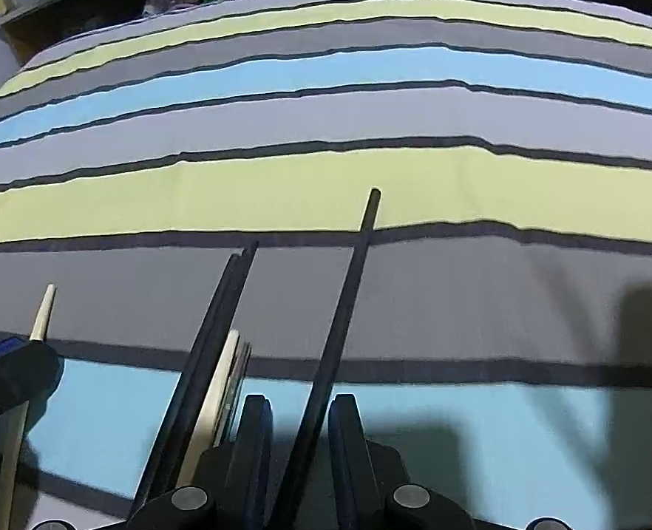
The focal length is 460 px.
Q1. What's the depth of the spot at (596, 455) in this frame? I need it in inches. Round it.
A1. The depth is 4 in.

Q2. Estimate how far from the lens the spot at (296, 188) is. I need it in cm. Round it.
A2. 18 cm from the camera.

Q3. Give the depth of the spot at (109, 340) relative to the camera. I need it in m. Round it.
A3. The depth is 0.15 m.

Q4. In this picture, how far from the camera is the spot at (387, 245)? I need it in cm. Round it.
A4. Maybe 16 cm.

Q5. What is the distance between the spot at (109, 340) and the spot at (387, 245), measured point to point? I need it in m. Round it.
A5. About 0.11 m, straight-line.

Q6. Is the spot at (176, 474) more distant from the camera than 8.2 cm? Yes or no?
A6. Yes

